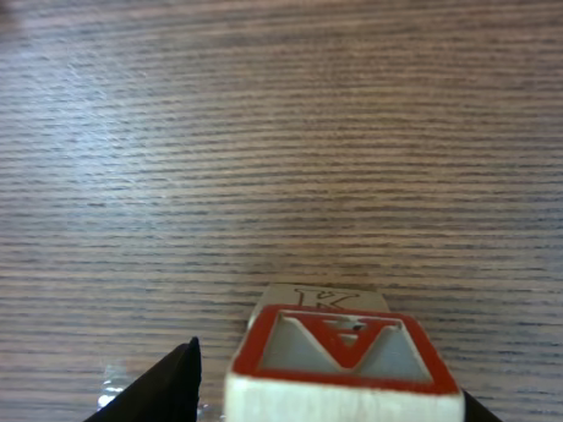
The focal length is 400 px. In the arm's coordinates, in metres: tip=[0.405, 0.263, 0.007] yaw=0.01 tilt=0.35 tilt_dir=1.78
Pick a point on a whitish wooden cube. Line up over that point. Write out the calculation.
Whitish wooden cube: pixel (339, 377)
Where the gripper would land: (302, 339)
Error right in the image ≈ 0.009 m
Error up in the image ≈ 0.017 m (measured parallel to the ground, though from here the point appears below the landing spot)
Image right, in the arm's axes = (cos(yaw), sin(yaw)) = (cos(0.01), sin(0.01)) = (1.000, 0.010)
Image up, in the arm's axes = (-sin(yaw), cos(yaw)) = (-0.010, 1.000)
Move = error right × image right + error up × image up = 0.009 × (1.000, 0.010) + 0.017 × (-0.010, 1.000) = (0.009, 0.017) m
New position = tip + move = (0.405, 0.263) + (0.009, 0.017) = (0.414, 0.280) m
Length of the move = √(0.009² + 0.017²) = 0.019 m
Lined up to begin with (within 0.02 m)? 0.019 < 0.02, so yes
